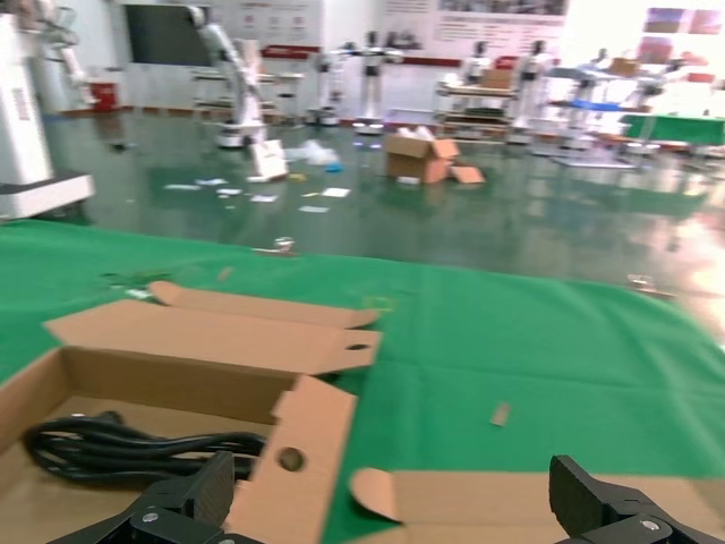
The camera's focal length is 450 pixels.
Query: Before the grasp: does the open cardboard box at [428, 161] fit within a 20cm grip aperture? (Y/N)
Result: N
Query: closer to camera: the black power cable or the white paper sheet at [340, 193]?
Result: the black power cable
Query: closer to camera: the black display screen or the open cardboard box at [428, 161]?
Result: the open cardboard box
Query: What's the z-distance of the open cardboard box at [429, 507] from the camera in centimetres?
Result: 32.7cm
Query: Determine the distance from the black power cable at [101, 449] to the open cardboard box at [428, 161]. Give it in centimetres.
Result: 391.5cm
